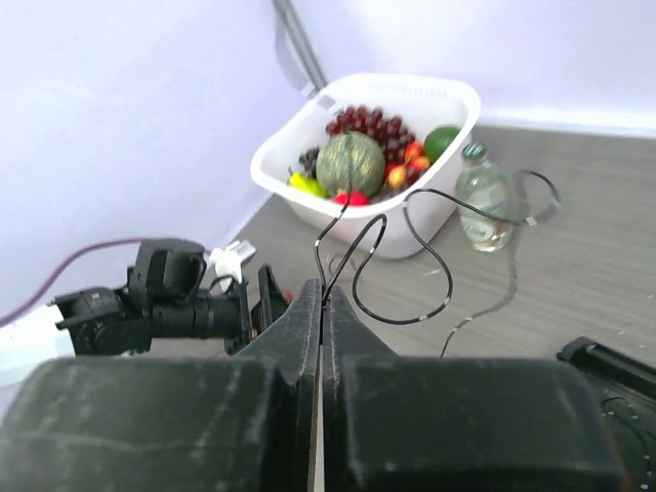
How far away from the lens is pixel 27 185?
0.618 meters

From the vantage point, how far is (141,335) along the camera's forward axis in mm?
420

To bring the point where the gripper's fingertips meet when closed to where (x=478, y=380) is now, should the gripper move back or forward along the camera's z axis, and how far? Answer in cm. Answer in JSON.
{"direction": "back", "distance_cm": 11.6}

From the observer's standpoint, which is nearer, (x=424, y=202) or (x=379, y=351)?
(x=379, y=351)

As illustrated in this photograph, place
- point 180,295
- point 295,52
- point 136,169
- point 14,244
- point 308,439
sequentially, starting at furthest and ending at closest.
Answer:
point 295,52
point 136,169
point 14,244
point 180,295
point 308,439

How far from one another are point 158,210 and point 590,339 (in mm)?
726

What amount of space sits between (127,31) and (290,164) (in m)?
0.345

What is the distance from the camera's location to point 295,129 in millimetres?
750

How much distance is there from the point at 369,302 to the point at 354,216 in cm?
14.6

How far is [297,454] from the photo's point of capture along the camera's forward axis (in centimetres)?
6.2

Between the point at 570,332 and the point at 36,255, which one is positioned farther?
the point at 36,255

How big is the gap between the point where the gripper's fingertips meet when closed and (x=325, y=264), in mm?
532

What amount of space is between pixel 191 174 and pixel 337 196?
326mm

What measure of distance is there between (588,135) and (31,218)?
893 millimetres

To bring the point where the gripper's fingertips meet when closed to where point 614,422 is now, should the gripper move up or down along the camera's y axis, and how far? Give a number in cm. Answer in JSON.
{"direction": "down", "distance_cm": 15.6}

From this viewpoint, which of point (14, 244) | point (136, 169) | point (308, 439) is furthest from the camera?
point (136, 169)

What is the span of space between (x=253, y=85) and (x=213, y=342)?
0.535m

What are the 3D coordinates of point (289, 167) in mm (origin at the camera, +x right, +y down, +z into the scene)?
(-75, -147, 757)

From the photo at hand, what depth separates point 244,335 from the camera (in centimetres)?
48.2

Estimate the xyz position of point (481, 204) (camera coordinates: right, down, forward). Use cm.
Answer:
(18.9, -5.1, 50.0)

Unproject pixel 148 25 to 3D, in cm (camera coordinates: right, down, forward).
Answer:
(-30.9, -37.5, 67.5)

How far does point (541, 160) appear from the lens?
24.85 inches

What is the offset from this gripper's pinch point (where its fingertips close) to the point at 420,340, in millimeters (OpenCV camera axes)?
(122, 107, 377)

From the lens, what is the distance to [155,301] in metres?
0.440

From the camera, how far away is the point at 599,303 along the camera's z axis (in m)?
0.465

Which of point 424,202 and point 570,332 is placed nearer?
point 570,332

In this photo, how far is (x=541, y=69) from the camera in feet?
2.067
